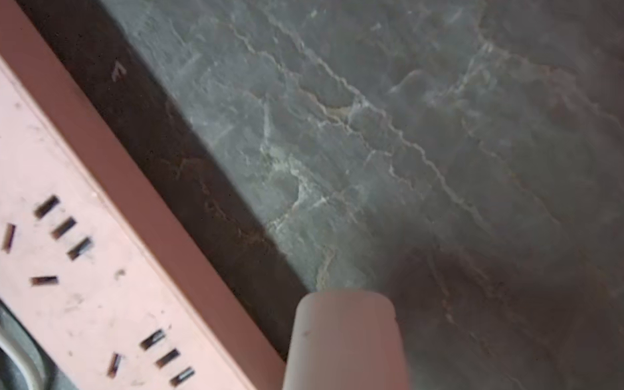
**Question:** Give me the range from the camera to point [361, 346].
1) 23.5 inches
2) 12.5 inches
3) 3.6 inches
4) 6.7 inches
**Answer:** 3)

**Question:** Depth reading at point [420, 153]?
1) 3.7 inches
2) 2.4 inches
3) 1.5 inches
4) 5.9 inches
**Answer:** 4)

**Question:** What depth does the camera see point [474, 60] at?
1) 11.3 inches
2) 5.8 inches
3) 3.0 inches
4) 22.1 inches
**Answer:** 2)

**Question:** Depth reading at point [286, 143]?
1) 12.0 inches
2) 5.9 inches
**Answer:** 2)

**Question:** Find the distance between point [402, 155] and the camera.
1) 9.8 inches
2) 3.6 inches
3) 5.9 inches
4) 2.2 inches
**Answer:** 3)

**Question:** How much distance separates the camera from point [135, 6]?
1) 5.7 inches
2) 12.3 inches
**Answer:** 1)

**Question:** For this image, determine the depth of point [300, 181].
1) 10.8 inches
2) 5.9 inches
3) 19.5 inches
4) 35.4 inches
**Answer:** 2)

